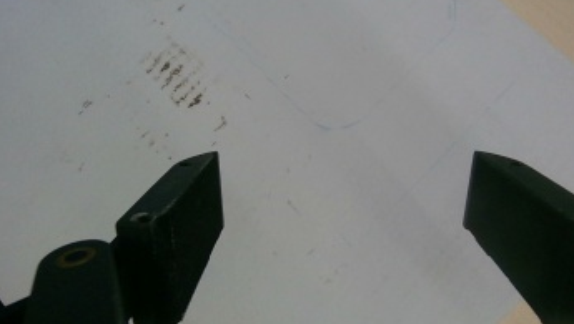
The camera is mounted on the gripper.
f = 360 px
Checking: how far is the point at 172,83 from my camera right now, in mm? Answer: 339 mm.
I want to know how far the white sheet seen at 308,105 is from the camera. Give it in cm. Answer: Estimated at 32 cm.
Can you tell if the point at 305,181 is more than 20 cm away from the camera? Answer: Yes
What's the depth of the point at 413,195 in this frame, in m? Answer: It's 0.30 m away.
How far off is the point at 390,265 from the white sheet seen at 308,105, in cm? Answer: Straight line: 15 cm.
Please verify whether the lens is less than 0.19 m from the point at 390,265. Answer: No
